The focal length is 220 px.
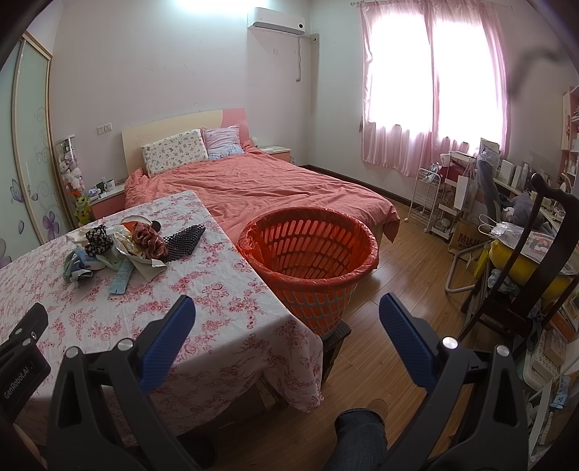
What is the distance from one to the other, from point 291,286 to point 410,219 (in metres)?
2.190

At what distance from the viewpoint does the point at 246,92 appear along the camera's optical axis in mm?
2368

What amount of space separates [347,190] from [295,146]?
7.186ft

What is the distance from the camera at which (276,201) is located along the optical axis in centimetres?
124.0

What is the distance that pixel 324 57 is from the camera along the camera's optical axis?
7.977ft

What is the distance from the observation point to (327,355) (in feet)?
2.077

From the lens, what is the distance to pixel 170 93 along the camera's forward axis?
183.1 cm

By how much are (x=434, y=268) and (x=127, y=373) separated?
5.968ft

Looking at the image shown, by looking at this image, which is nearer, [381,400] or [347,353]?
[381,400]

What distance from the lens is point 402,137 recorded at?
6.769 ft

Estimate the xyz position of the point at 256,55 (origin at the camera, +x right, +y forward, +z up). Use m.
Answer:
(-0.409, 2.172, 2.357)

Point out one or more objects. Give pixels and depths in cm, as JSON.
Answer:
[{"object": "wooden floor", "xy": [365, 338], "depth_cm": 100.6}, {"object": "round orange slotted plastic basket", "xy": [311, 261], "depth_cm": 62.5}, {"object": "dark low stool", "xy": [338, 334], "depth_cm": 56.7}, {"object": "bed", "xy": [261, 184], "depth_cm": 151.0}]

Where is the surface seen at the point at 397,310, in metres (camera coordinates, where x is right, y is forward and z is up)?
(0.050, 0.091, -0.034)

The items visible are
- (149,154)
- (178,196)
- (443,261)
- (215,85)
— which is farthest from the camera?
(215,85)

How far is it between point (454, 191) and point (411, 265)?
0.867 metres

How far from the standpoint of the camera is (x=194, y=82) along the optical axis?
1.927 meters

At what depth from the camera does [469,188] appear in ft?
4.435

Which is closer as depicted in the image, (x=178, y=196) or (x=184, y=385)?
(x=184, y=385)
